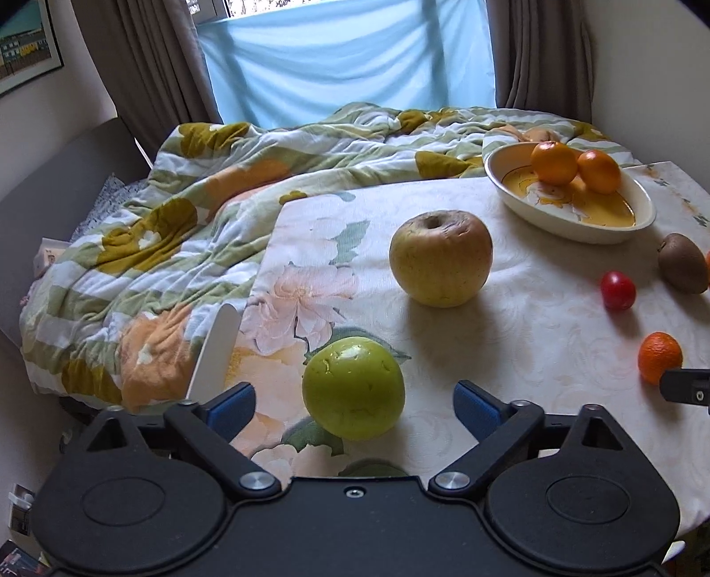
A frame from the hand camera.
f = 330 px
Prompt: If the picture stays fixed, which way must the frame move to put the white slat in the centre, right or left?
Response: left

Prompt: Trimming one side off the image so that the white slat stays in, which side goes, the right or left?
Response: right

